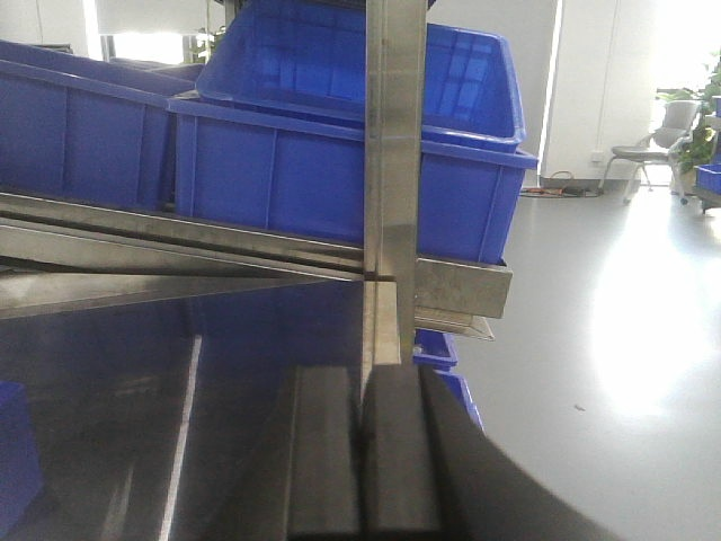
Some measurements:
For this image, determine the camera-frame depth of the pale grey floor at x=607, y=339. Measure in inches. 83.2 inches
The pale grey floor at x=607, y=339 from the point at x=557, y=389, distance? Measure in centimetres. 46.3 centimetres
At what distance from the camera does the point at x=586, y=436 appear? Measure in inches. 61.3 inches
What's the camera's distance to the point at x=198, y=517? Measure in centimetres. 30.7 centimetres
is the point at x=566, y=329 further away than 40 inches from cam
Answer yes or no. Yes
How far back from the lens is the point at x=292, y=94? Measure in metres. 0.983 metres
